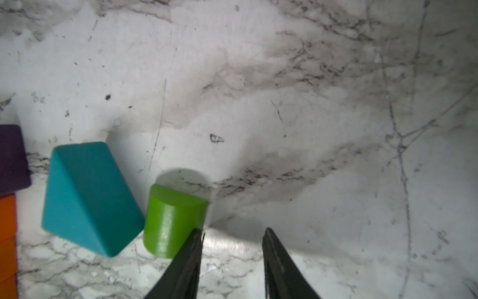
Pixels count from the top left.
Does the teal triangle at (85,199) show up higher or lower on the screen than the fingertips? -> higher
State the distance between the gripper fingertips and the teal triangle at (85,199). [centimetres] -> 7.9 centimetres
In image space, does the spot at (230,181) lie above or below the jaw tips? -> above
